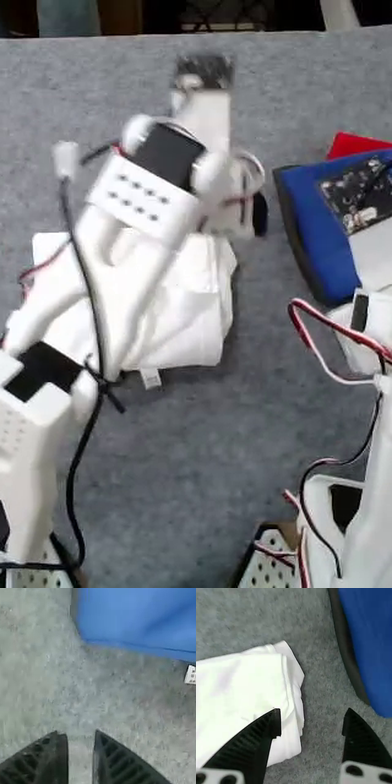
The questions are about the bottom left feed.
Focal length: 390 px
**So how far away from us is the surface at <50, 593> in this picture (centimetres)? Format: JSON**
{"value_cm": 23.8}

**Distance, the surface at <193, 661> to the surface at <30, 632> (centimetres)? Format: JSON**
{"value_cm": 9.9}

**what is distance between the surface at <50, 593> and the surface at <42, 725>
I need it in centimetres. Format: JSON**
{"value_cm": 8.1}

**does the camera sit more than 10 cm from the surface at <21, 708>
Format: JSON**
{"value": true}

**How far back is the surface at <9, 725> relative to the surface at <193, 661>, as seen by the camera (centimetres)? Format: JSON**
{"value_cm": 3.9}

**How far away does the surface at <42, 725> sit from the point where this was shot (centimetres)? Format: JSON**
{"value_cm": 24.2}

**How much distance lies between the surface at <21, 708> and the surface at <9, 725>, point to point (centimetres)? Format: JSON**
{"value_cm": 1.3}

**Is the surface at <157, 691> more distant from the camera than 10 cm? Format: JSON**
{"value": true}

